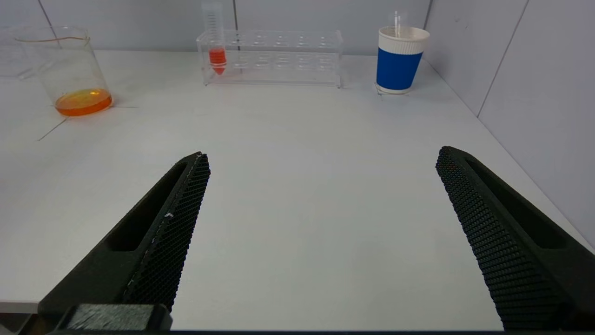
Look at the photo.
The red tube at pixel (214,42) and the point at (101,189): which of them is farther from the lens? red tube at pixel (214,42)
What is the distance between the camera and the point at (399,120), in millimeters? 430
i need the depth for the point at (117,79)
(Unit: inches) 21.1
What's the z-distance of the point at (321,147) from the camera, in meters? 0.375
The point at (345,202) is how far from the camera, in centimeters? 30.0
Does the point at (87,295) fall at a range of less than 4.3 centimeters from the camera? no
